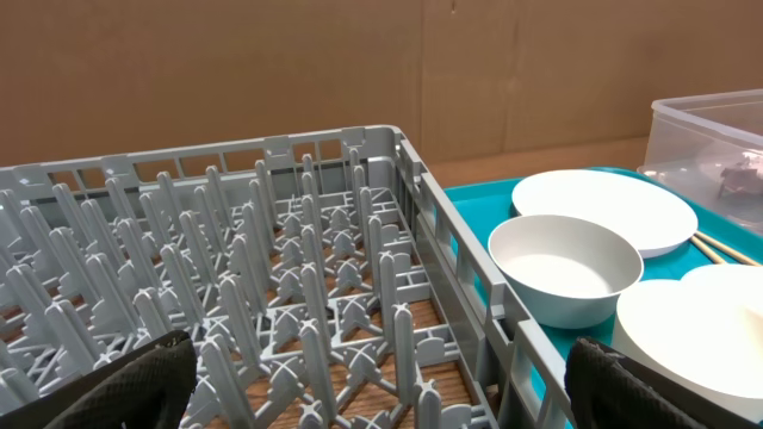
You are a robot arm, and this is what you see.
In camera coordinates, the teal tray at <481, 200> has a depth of 50.7 cm.
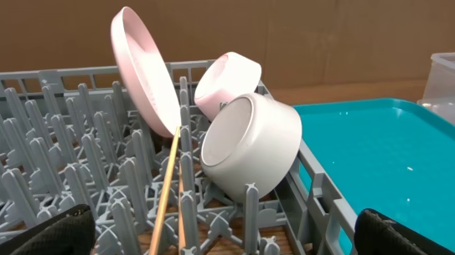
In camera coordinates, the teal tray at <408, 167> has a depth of 37.5 cm.
